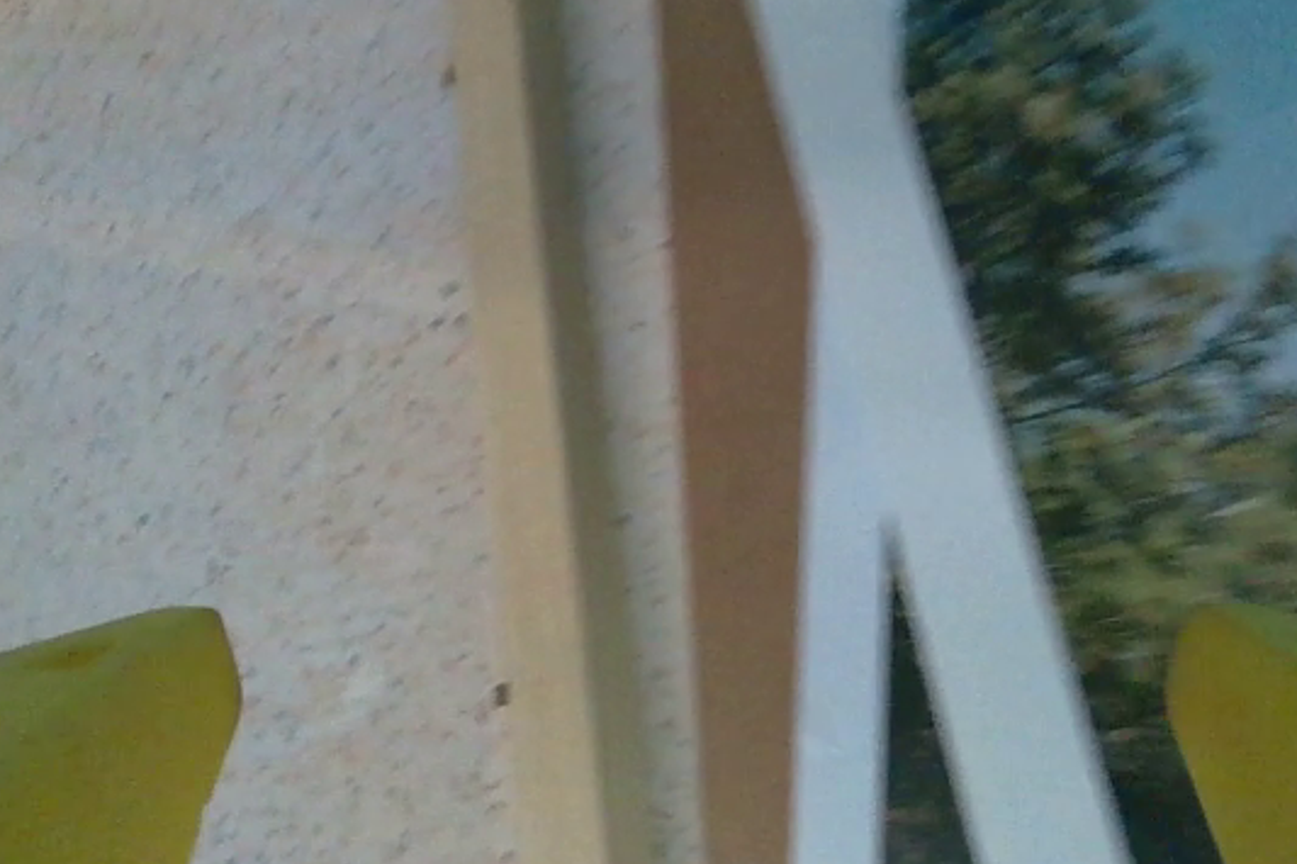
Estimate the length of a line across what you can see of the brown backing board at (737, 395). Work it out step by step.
True size ≈ 2.7 cm
Edges: (681, 398), (803, 392)
Size in pixels = √((803 − 681)² + (398 − 392)²) = 122 px
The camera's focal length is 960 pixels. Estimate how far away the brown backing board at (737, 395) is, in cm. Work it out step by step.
Depth = focal length × true size ÷ size in pixels = 960 × 2.7 ÷ 122 = 21.2 cm
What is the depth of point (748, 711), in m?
0.20
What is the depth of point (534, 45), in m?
0.24
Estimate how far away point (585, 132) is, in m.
0.23
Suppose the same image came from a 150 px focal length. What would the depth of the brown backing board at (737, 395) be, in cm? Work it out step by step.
Depth = focal length × true size ÷ size in pixels = 150 × 2.7 ÷ 122 = 3.3 cm
